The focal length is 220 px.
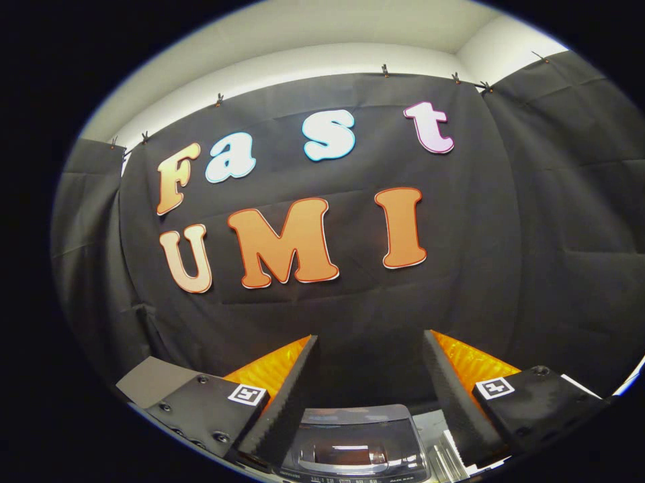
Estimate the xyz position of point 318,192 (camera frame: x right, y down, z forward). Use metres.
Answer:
(-0.020, -0.196, 0.748)

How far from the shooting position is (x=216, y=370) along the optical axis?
833 mm

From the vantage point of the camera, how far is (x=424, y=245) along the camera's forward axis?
738 millimetres

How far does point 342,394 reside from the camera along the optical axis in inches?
30.49

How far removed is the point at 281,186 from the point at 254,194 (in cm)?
10.8

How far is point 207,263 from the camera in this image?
0.79 m

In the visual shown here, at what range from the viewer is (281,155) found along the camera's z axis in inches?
29.55

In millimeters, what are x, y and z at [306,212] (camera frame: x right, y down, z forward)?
(-58, -114, 753)

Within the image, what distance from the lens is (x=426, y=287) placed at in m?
0.74

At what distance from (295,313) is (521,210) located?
1.13 m

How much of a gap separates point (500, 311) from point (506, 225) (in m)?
0.49

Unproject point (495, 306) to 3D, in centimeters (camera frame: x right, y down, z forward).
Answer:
(78.4, 35.4, 72.1)

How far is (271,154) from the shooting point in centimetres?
75.3

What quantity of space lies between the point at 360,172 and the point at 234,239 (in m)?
0.55

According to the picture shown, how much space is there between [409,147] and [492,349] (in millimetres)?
1207

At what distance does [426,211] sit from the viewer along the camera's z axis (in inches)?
28.80

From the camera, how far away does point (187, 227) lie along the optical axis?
2.584 feet

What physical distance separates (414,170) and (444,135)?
27.0 centimetres
